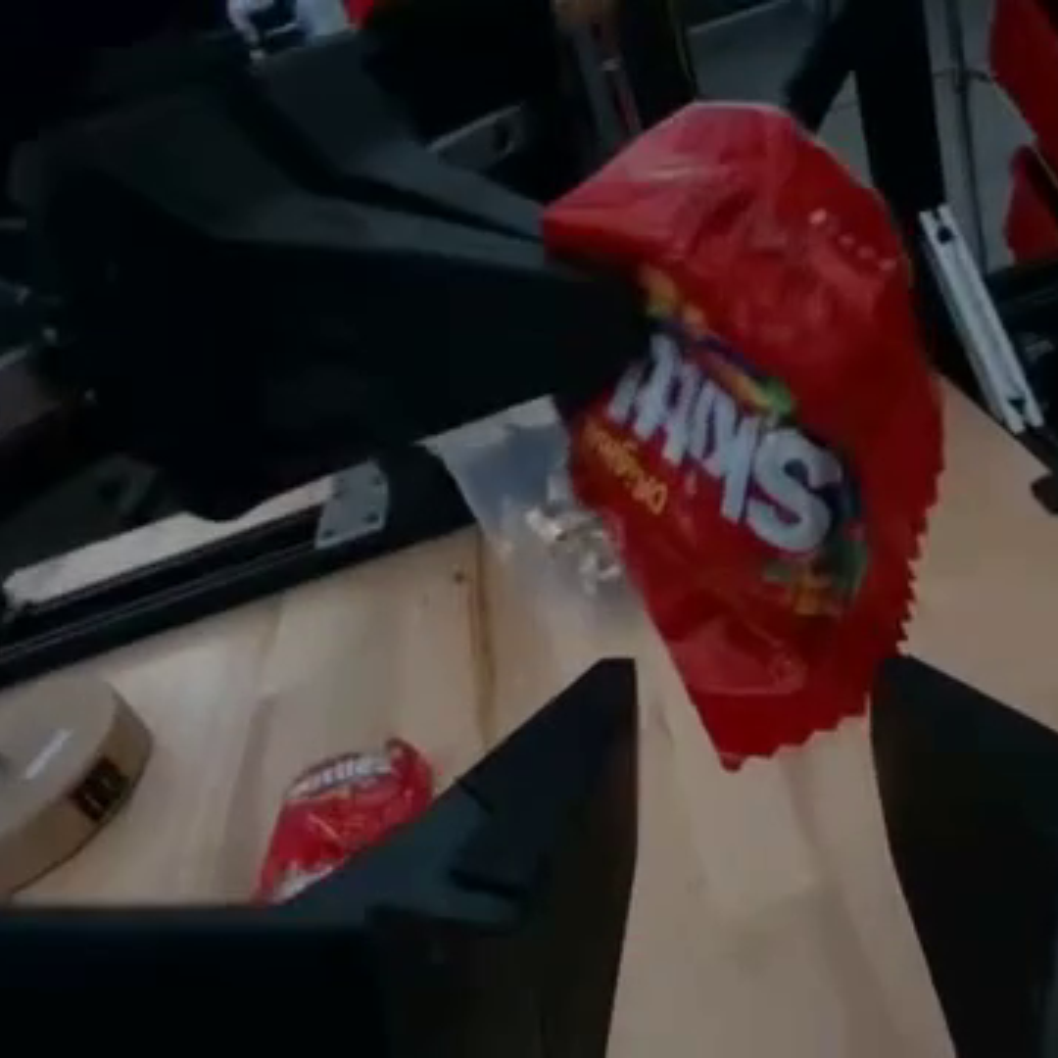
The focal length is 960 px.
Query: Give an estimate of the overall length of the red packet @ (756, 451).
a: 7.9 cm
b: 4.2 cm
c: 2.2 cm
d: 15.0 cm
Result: a
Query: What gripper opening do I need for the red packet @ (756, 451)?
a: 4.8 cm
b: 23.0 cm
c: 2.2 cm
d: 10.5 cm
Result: a
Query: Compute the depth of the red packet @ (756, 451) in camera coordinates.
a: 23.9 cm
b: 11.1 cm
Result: b
